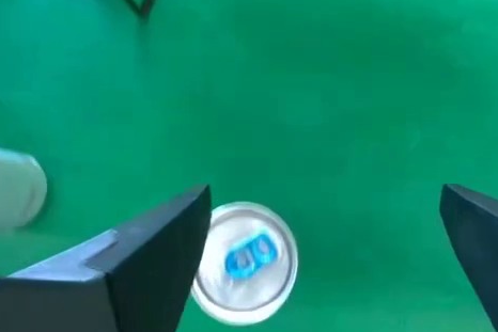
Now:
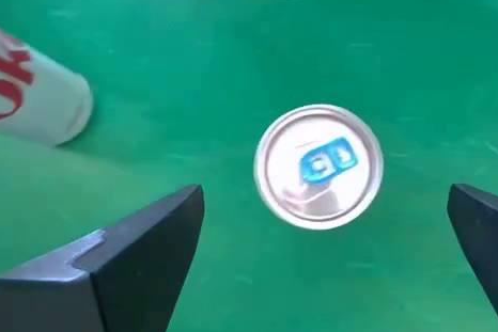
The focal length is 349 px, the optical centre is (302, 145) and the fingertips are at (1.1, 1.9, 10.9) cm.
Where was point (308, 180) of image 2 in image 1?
[233, 277]
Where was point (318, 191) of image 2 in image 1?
[243, 285]
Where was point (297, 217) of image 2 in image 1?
[227, 310]
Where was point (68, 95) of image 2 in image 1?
[20, 181]
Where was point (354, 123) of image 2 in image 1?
[271, 218]
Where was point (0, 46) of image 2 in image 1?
out of view
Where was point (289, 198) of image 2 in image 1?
[218, 293]
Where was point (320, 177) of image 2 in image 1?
[243, 273]
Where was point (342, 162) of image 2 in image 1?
[262, 257]
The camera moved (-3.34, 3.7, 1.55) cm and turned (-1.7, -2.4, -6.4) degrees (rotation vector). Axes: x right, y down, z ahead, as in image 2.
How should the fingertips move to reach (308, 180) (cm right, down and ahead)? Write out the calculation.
In image 1: (233, 277)
Lens distortion: small
Without the rotation = (233, 277) rotated by (1.7, 2.4, 6.4) degrees = (235, 257)
Parallax in y = 257 - 180 = 77 px
Pixels from centre = 257 - 145 = 112 px
Depth = (focal length * move down - pixels from centre * move ahead) / parallax = (349 * 3.7 - 112 * 1.55) / 77 = (1291.3 - 173.6) / 77 = 1117.7 / 77 = 14.5 cm
Right of the camera = (x - centre x) * depth / focal length = (308 - 302) * 14.5 / 349 = 0.2 cm
Down from the camera = (y - centre y) * depth / focal length = (180 - 145) * 14.5 / 349 = 1.5 cm
Offset = (right, down, depth) - fingertips = (0.2, 1.5, 14.5) - (1.1, 1.9, 10.9) = (-0.9, -0.4, 3.6) cm
Would closing now pinch that exact spot? no
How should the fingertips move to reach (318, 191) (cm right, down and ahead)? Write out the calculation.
In image 1: (243, 285)
Lens distortion: small
Without the rotation = (243, 285) rotated by (1.7, 2.4, 6.4) degrees = (244, 266)
Parallax in y = 266 - 191 = 75 px
Pixels from centre = 266 - 145 = 121 px
Depth = (focal length * move down - pixels from centre * move ahead) / parallax = (349 * 3.7 - 121 * 1.55) / 75 = (1291.3 - 187.55) / 75 = 1103.75 / 75 = 14.7 cm
Right of the camera = (x - centre x) * depth / focal length = (318 - 302) * 14.7 / 349 = 0.7 cm
Down from the camera = (y - centre y) * depth / focal length = (191 - 145) * 14.7 / 349 = 1.9 cm
Offset = (right, down, depth) - fingertips = (0.7, 1.9, 14.7) - (1.1, 1.9, 10.9) = (-0.4, 0.0, 3.8) cm
Would closing now pinch that exact spot? no
